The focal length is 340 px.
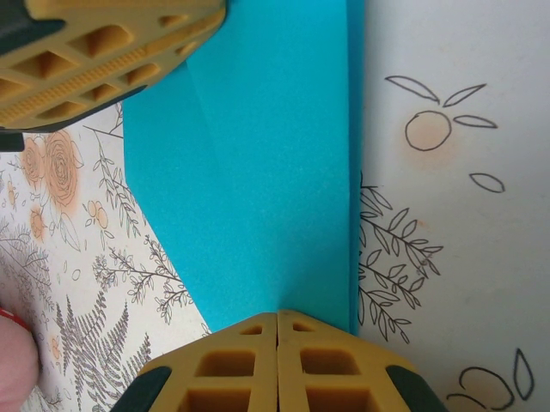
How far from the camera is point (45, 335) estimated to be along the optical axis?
227 millimetres

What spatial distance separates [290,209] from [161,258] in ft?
0.222

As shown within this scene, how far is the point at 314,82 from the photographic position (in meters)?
0.076

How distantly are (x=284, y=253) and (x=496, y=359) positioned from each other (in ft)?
0.165

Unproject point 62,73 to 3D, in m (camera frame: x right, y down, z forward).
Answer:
(-0.043, -0.027, 0.067)

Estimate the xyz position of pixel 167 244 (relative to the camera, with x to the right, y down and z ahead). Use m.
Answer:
(-0.039, 0.014, 0.123)

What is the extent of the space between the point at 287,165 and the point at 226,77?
2.9cm

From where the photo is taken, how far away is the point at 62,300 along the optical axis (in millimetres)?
199

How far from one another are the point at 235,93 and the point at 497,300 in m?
0.075

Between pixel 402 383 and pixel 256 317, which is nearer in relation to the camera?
pixel 402 383

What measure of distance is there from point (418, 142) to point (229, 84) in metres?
0.050

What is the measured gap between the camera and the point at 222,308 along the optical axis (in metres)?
0.109

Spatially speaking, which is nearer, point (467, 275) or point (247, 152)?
point (467, 275)

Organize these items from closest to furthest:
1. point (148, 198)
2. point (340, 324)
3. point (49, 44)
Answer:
point (49, 44), point (340, 324), point (148, 198)

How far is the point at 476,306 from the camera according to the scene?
2.57 inches

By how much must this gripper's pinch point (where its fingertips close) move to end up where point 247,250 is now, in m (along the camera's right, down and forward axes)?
(-0.009, -0.021, 0.004)

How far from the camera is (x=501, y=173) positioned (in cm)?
6.0

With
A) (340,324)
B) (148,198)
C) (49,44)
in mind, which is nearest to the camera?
(49,44)

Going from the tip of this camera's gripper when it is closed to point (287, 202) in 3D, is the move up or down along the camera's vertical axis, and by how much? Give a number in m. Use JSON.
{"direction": "up", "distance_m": 0.035}

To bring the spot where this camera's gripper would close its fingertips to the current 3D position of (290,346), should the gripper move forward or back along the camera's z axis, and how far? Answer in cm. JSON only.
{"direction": "back", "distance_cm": 2.2}

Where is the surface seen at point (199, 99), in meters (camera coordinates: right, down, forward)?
(-0.022, -0.031, 0.097)

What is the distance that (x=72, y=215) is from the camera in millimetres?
174

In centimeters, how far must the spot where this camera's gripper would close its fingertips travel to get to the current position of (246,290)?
1.5

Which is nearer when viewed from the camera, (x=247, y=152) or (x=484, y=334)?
(x=484, y=334)

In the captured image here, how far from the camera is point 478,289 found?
0.065 meters

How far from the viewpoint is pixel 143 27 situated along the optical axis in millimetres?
66

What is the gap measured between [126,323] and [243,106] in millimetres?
118
